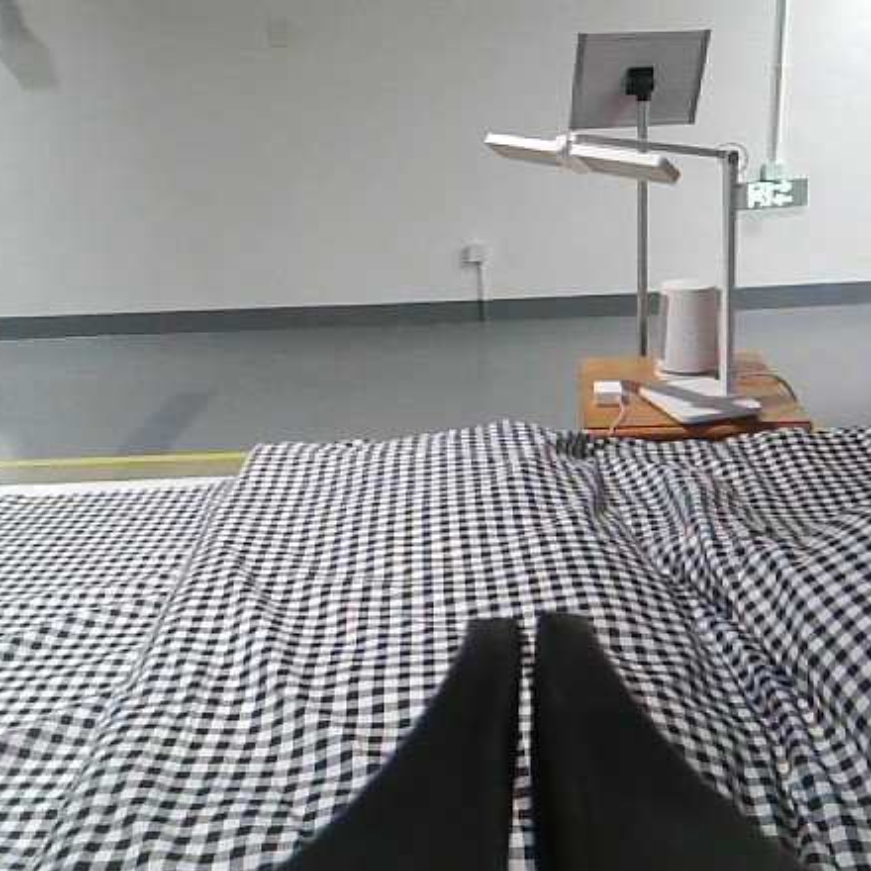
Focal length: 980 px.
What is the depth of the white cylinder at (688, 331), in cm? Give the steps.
Real size ≈ 18.6 cm
Opposite edges: (687, 375), (690, 280)
Size in the image = √((690 - 687)² + (375 - 280)²) = 95 px
Distance from the camera = focal length · real size / size in the image = 980 · 18.6 / 95 = 191.9 cm
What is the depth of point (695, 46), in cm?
215.7
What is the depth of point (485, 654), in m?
0.106
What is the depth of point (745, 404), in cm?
174.0
